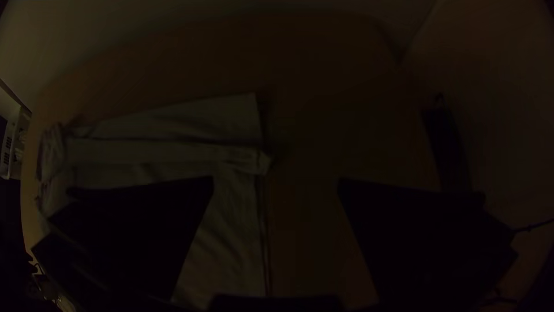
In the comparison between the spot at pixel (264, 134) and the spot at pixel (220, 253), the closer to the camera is the spot at pixel (220, 253).
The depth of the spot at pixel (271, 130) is 280 millimeters.
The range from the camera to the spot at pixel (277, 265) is 210 millimeters.
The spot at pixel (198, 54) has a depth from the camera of 338 millimeters.
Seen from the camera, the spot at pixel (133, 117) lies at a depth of 278 millimeters.
